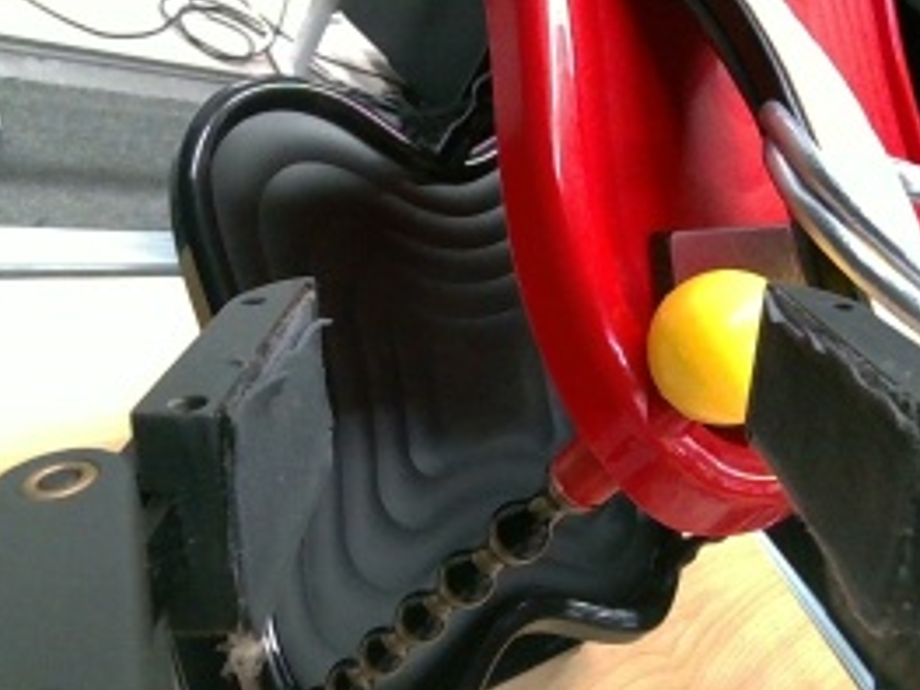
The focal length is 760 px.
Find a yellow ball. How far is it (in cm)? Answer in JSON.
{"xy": [708, 320], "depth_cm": 15.1}
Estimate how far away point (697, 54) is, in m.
0.225
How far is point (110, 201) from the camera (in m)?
1.390
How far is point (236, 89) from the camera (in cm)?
33.0
